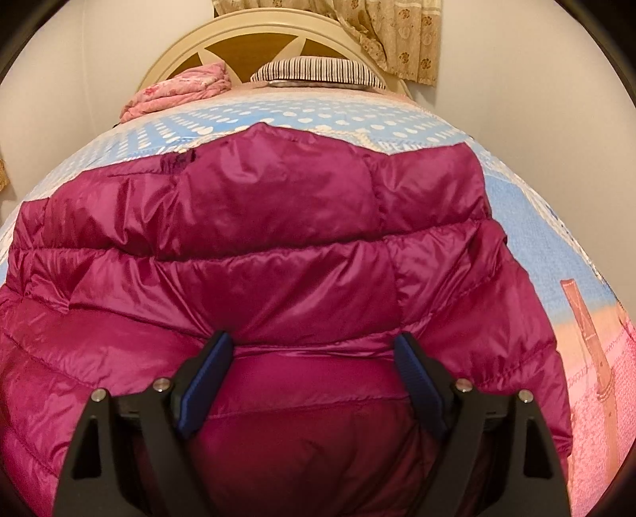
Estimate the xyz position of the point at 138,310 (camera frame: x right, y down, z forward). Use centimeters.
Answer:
(-8.8, 1.9, 10.1)

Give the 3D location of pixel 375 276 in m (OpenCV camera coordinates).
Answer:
(0.030, 0.001, 0.107)

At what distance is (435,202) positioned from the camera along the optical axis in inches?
4.32

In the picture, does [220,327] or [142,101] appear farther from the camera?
[142,101]

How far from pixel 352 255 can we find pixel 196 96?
1179 mm

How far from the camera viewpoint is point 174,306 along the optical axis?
0.106 meters

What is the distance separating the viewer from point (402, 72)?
39.50 inches

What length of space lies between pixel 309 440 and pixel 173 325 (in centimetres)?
8.1

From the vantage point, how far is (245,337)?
10.9 cm

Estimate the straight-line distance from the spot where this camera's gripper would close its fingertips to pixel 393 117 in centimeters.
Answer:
61.1

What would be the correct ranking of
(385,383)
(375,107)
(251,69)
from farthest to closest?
(251,69) → (375,107) → (385,383)

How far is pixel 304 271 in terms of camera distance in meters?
0.103

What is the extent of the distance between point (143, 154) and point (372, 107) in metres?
0.617

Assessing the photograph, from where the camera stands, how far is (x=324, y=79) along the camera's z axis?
34.32 inches

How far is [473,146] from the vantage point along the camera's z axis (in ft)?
1.469

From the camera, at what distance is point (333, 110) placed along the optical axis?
1.658ft

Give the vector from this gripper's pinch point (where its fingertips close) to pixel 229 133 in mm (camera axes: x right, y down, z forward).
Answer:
(-144, -289, 241)

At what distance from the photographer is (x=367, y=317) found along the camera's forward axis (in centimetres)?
10.9

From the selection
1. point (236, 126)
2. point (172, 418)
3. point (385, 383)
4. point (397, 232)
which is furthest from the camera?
point (236, 126)

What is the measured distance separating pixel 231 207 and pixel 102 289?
91 mm

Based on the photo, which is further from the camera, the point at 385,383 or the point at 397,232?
the point at 397,232

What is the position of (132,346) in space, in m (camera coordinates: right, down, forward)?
(-0.084, 0.035, 0.090)

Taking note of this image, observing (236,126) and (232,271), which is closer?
(232,271)

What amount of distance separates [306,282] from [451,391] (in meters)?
0.073

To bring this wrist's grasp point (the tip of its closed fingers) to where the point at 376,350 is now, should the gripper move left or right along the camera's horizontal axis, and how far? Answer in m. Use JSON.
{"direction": "right", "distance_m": 0.031}

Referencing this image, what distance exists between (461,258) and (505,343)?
5.0cm

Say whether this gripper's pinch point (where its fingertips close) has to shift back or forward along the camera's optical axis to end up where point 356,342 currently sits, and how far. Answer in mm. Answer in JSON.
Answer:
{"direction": "back", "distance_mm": 20}
